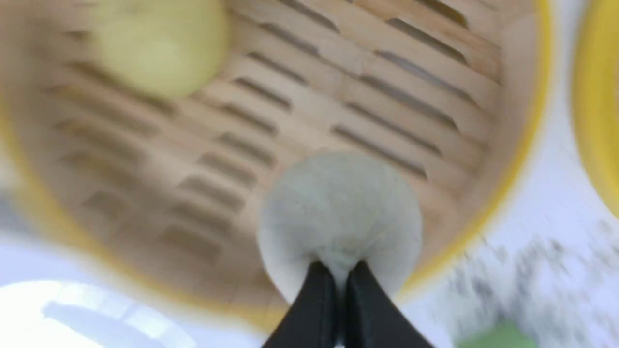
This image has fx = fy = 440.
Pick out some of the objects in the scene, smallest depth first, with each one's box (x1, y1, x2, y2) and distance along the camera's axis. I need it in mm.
- beige slotted basket: [0, 0, 550, 328]; 212 mm
- yellow round object: [92, 0, 230, 98]; 212 mm
- yellow round object: [573, 0, 619, 217]; 222 mm

